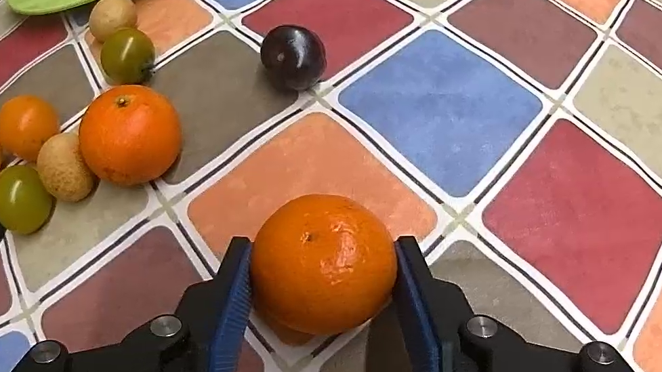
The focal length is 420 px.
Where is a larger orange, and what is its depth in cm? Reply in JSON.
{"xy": [322, 253], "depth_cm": 9.7}
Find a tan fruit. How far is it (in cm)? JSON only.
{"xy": [66, 177], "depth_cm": 13.7}
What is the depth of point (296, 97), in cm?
17.5
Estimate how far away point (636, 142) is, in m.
0.15
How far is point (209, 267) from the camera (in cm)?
13.2
